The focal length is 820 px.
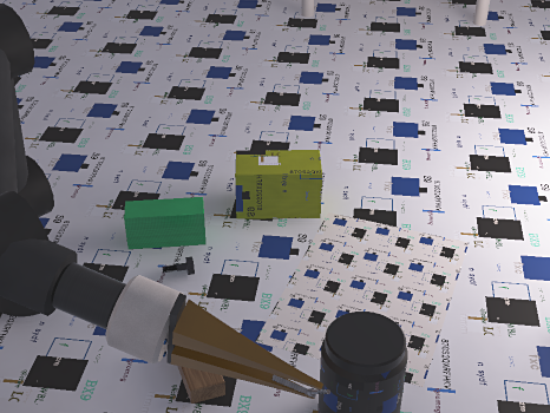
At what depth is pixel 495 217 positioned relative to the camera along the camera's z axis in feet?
4.000

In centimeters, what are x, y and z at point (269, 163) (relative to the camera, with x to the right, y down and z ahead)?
(-0.8, -6.2, 119.5)

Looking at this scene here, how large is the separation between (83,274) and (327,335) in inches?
11.08

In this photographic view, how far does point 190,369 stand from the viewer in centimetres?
93.0

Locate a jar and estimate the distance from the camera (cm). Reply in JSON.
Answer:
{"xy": [362, 378], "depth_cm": 80.8}

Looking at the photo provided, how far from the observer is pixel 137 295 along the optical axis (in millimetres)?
648

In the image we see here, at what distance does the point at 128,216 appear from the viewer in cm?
112.5

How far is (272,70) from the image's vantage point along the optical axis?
64.22 inches

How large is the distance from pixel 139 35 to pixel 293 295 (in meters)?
0.902

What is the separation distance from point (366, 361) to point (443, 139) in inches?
27.14

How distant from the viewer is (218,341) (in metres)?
0.634

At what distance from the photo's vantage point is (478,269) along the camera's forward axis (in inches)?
44.02

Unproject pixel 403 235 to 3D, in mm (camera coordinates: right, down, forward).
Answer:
(185, 42, 1182)

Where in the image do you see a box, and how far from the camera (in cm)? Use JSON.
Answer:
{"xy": [279, 184], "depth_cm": 118.1}

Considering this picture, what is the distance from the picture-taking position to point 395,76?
1610mm

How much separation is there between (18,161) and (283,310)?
1.225 ft

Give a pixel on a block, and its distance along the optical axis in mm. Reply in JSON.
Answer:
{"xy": [164, 223], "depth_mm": 1134}
